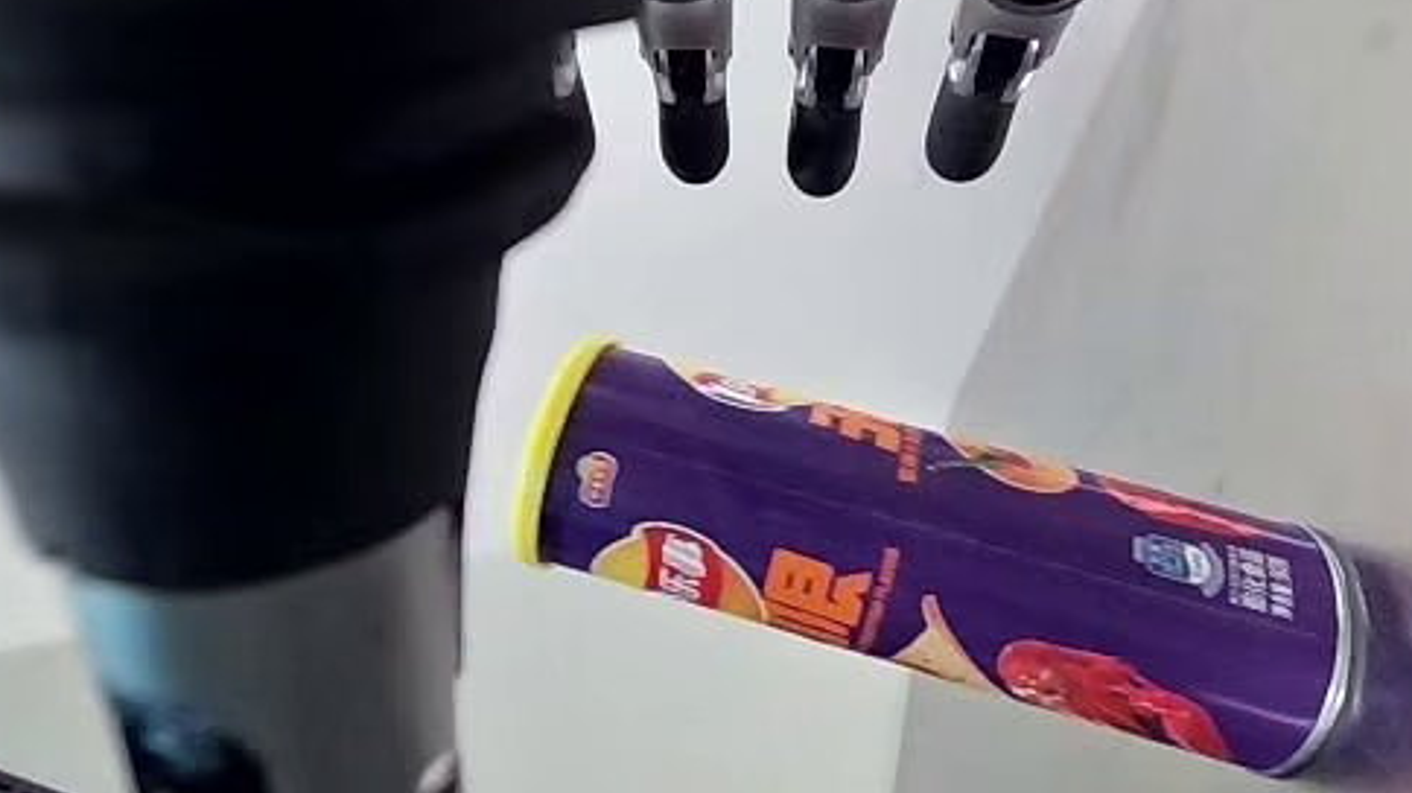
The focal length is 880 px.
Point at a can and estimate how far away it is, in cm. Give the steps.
Position in the image: (1127, 604)
Opposite edges: (533, 433), (1352, 670)
Apparent size = sqrt((1352 - 533)^2 + (670 - 433)^2) = 853 px
Real size ≈ 18.6 cm
Distance from the camera = focal length * real size / apparent size = 880 * 18.6 / 853 = 19.2 cm
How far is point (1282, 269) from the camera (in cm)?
27.7
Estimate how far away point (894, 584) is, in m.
0.194
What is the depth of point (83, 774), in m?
0.613
